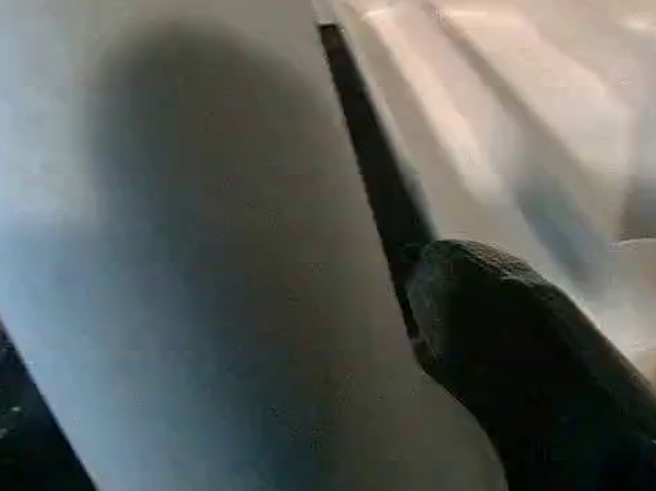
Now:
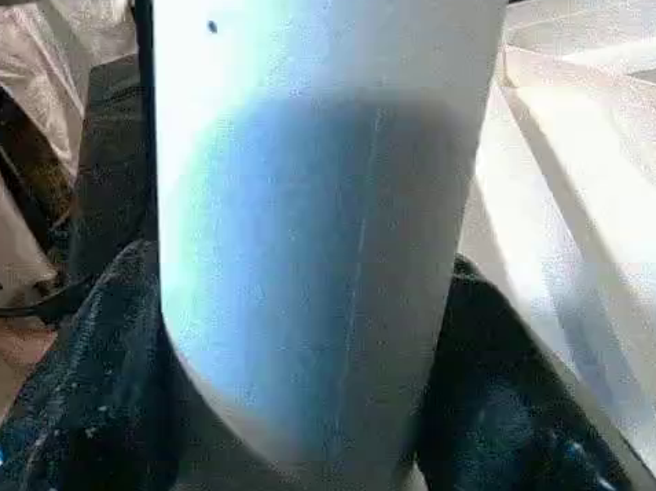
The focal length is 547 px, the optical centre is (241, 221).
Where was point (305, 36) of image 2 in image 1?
out of view
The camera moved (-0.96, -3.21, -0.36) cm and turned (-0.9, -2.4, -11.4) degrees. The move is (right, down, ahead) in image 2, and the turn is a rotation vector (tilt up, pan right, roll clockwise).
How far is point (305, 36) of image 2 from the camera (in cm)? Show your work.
In image 1: out of view, so can't triangulate
Depth ≈ 5.4 cm
